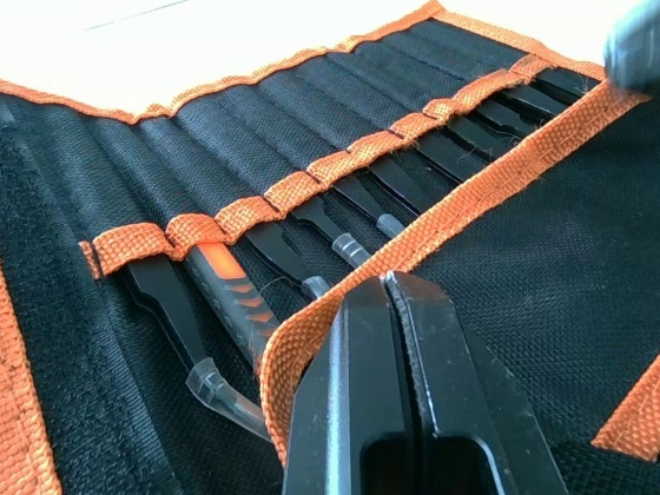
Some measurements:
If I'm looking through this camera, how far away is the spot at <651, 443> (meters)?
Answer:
It's roughly 0.087 m from the lens.
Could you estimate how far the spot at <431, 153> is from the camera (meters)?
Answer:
That's 0.149 m.
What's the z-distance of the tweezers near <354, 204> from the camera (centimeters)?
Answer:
The tweezers near <354, 204> sits about 13.5 cm away.
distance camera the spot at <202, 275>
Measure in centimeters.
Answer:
Around 10.9 cm.
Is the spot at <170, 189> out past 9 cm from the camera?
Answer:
yes
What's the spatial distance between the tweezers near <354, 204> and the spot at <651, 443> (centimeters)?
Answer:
Around 8.9 cm, point to point.
